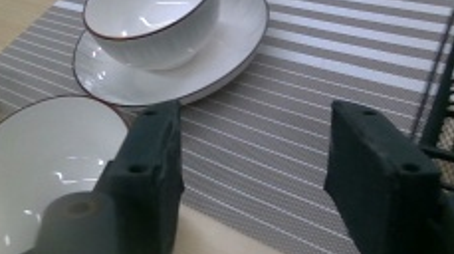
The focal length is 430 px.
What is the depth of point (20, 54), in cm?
47.6
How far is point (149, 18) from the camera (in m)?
0.375
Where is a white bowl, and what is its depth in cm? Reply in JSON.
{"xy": [151, 6], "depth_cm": 38.3}
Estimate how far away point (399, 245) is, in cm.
7.5
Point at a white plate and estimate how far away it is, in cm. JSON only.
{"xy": [36, 161], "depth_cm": 26.4}
